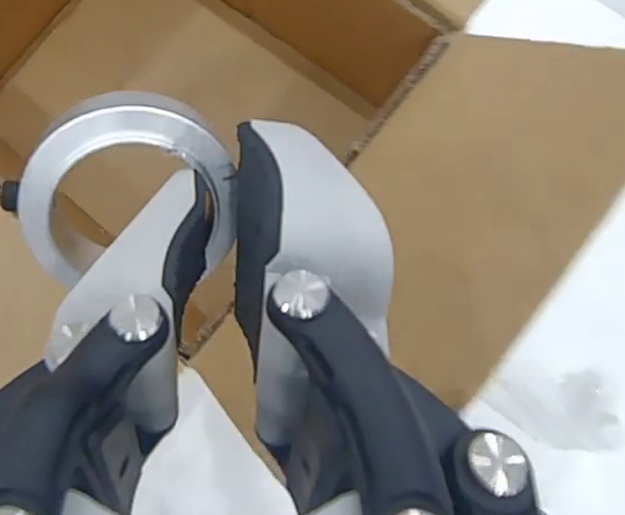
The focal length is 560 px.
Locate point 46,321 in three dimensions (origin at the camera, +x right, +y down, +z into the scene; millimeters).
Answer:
(-137, 34, 273)

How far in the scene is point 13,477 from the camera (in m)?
0.064

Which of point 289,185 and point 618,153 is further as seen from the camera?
point 618,153

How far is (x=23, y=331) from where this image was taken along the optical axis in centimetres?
26.9

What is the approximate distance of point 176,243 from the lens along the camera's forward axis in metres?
0.103

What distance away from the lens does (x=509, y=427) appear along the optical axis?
0.454 meters

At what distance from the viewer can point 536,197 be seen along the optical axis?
0.779ft

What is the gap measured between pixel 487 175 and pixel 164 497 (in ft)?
1.140

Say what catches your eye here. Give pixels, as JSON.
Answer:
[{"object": "metal ring", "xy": [41, 200]}]

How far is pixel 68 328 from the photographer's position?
0.086m

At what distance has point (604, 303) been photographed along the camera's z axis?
0.462 meters

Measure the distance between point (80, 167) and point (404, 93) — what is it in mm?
279

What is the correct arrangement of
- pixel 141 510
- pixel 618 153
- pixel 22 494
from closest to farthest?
pixel 22 494 → pixel 618 153 → pixel 141 510

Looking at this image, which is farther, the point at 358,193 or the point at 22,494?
the point at 358,193

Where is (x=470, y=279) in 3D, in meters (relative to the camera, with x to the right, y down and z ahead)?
(0.062, 0.009, 0.237)

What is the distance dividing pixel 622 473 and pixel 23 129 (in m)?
0.549

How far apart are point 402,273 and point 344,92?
0.809 ft

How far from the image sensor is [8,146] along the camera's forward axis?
1.421 ft
